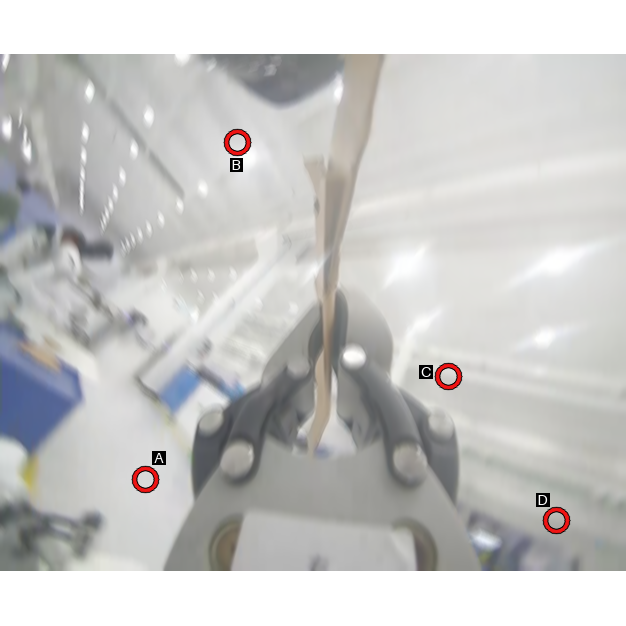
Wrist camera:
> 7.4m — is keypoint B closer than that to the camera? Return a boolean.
true
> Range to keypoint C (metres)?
approx. 4.69m
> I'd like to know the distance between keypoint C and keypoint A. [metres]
approx. 5.09m
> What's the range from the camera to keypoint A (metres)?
approx. 2.31m
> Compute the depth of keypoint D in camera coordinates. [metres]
approx. 3.11m
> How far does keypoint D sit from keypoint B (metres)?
approx. 7.51m
